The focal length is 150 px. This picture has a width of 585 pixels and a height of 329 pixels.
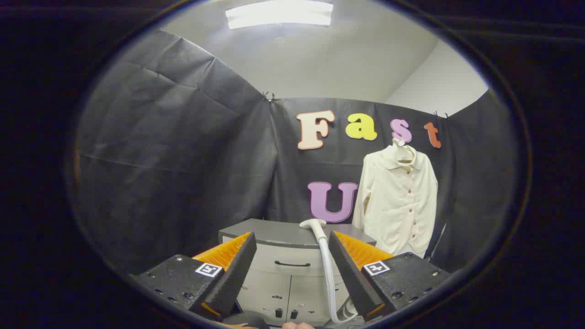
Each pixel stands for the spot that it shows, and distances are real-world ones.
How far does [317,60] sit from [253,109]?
1631mm

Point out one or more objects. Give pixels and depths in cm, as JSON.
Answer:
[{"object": "drawer handle", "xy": [292, 263], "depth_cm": 36.5}, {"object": "desk", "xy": [269, 233], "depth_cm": 47.7}, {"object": "shirt", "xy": [397, 201], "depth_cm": 51.7}]

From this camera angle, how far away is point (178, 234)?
375 mm

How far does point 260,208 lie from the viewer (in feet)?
2.530

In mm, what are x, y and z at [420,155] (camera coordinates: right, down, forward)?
(650, -90, 580)

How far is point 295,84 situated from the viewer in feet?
6.923

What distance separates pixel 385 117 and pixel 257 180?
3.533ft

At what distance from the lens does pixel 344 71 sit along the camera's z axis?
68.92 inches

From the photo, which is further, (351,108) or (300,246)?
(351,108)

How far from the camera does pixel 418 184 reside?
526mm

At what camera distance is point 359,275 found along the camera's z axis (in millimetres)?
66

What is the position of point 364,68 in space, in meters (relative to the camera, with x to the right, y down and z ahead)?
(1.043, -1.802, 1.602)

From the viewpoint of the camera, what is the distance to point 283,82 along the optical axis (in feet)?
6.721

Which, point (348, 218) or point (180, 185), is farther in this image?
point (348, 218)

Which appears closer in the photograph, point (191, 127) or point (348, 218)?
point (191, 127)

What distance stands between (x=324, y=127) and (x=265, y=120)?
41.1 centimetres

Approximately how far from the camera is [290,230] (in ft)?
1.740

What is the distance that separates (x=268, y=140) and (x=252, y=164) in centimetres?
24.4
